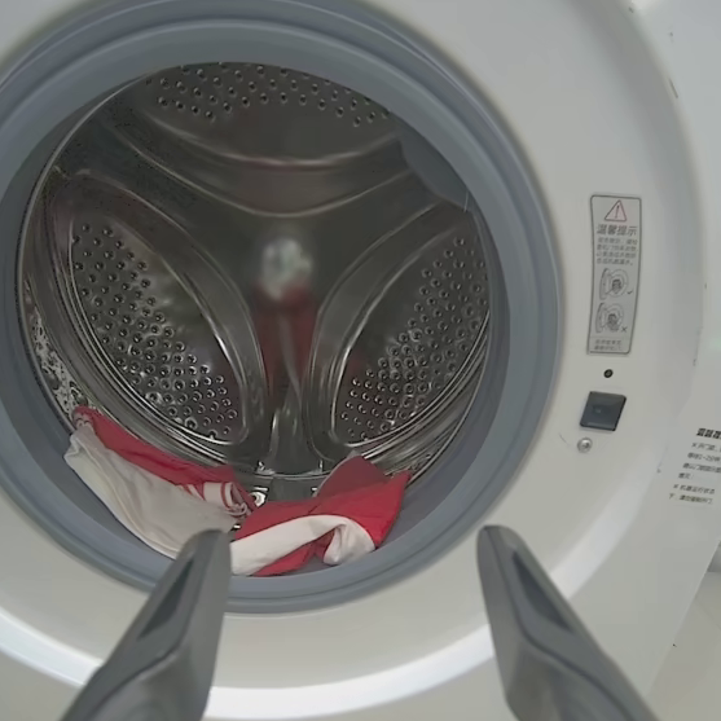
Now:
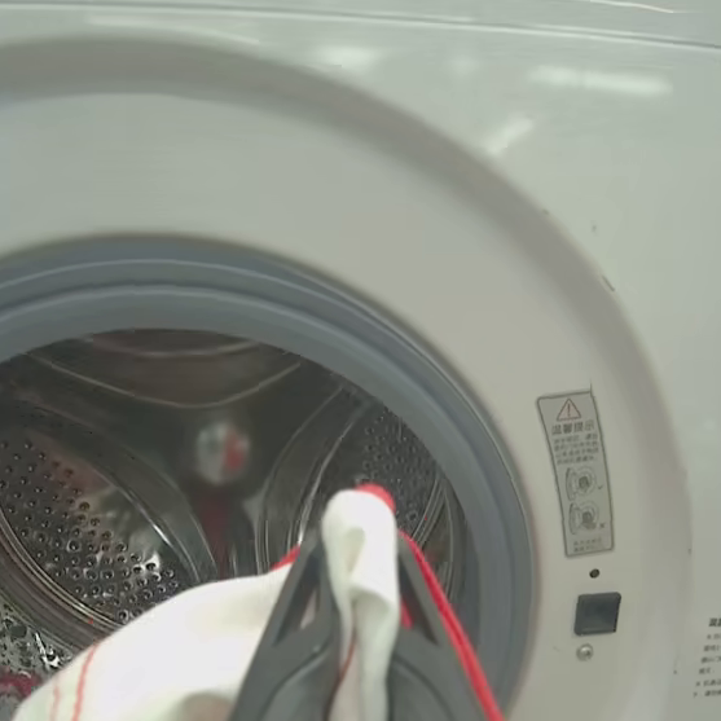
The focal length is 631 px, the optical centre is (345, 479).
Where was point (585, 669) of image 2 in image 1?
[582, 461]
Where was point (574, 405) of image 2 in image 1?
[622, 208]
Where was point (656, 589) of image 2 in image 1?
[659, 397]
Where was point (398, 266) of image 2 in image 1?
[494, 42]
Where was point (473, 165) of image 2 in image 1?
out of view
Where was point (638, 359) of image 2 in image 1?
[688, 170]
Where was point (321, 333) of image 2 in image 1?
[415, 99]
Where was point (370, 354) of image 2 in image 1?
[454, 128]
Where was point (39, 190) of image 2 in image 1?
out of view
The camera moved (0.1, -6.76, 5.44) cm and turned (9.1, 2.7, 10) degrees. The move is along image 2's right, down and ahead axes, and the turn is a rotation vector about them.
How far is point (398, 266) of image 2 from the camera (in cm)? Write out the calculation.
Same point in image 1: (494, 42)
Lens distortion: too large to triangulate
Depth by eye ≈ 22.9 cm
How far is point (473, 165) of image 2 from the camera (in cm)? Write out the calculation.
Same point in image 1: out of view, so can't triangulate
Depth by eye ≈ 21.1 cm
